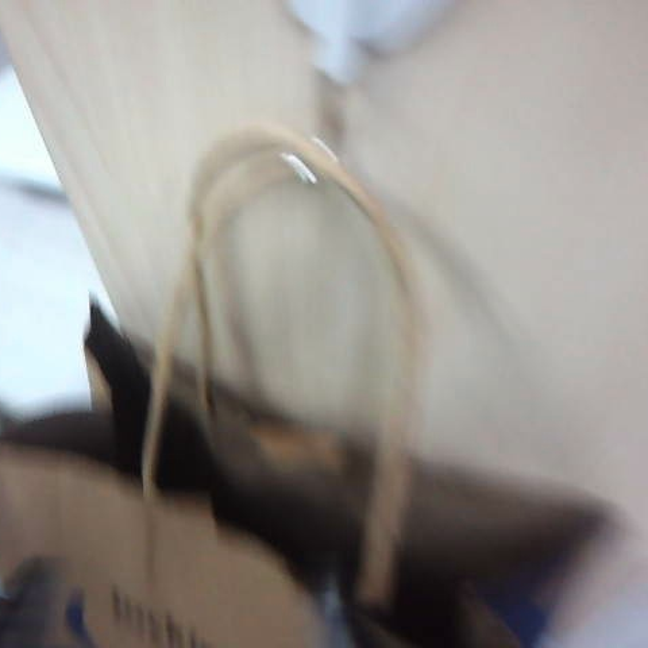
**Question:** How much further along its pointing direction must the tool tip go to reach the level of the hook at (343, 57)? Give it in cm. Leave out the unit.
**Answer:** 5.7

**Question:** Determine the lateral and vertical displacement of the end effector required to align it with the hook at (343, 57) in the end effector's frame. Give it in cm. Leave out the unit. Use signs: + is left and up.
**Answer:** [-2.5, 6.4]

